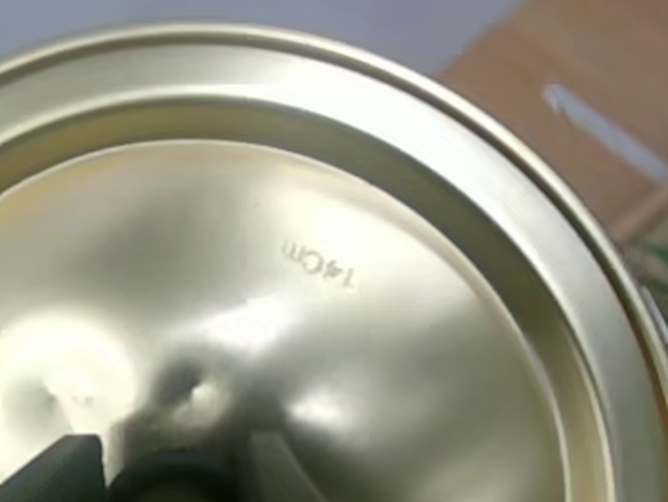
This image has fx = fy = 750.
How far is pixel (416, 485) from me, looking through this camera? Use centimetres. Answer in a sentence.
Looking through the camera, pixel (416, 485) is about 14.3 cm away.

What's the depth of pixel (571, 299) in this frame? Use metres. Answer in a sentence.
In camera coordinates, pixel (571, 299) has a depth of 0.145 m.

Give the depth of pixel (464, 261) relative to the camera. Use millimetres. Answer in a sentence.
Seen from the camera, pixel (464, 261) lies at a depth of 151 mm.

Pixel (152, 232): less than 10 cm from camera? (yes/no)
No.

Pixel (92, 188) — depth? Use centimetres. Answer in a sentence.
Along the camera's viewing axis, pixel (92, 188) is 14.7 cm out.

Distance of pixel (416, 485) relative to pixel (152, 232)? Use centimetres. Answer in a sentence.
The Euclidean distance from pixel (152, 232) to pixel (416, 485) measures 7.1 cm.

